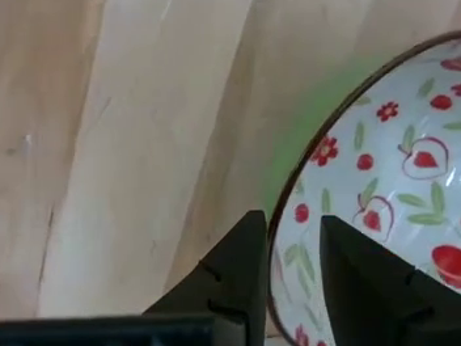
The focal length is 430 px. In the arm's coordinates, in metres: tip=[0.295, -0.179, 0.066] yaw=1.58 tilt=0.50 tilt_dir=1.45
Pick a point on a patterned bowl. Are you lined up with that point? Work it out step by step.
Patterned bowl: pixel (427, 163)
Where the gripper would land: (213, 155)
Offset right in the image ~ 0.081 m
Offset up in the image ~ -0.009 m
Image right, in the arm's axes = (cos(yaw), sin(yaw)) = (cos(1.58), sin(1.58)) = (-0.009, 1.000)
Image up, in the arm's axes = (-sin(yaw), cos(yaw)) = (-1.000, -0.009)
Move = offset right * image right + offset up * image up = 0.081 * (-0.009, 1.000) + (-0.009) * (-1.000, -0.009) = (0.008, 0.081) m
Target = tip + move = (0.295, -0.179) + (0.008, 0.081) = (0.303, -0.098) m
Distance to move = sqrt(0.008**2 + 0.081**2) = 0.081 m
Lined up (within 0.02 m)? 0.081 >= 0.02, so no
